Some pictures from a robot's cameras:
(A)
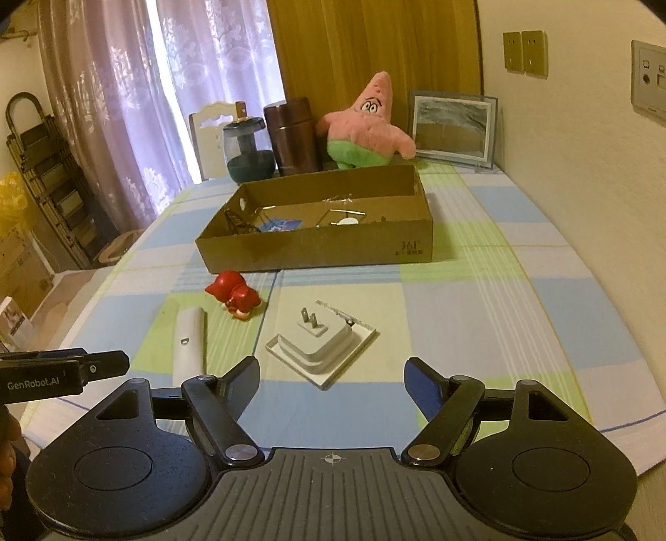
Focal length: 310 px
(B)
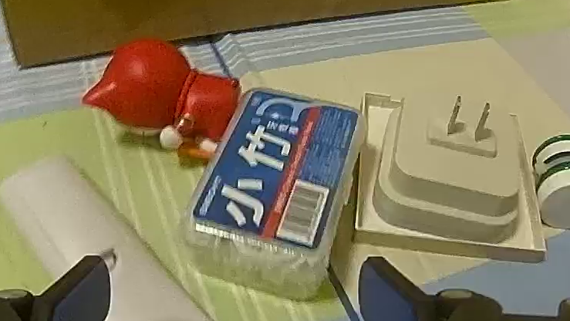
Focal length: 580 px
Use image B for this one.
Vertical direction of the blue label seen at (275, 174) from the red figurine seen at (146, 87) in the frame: down
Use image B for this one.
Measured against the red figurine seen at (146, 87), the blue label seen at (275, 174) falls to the right in the image.
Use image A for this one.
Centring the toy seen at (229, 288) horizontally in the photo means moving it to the right.
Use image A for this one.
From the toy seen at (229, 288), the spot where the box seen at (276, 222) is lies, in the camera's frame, 4 centimetres to the right, 11 centimetres up and 11 centimetres forward.
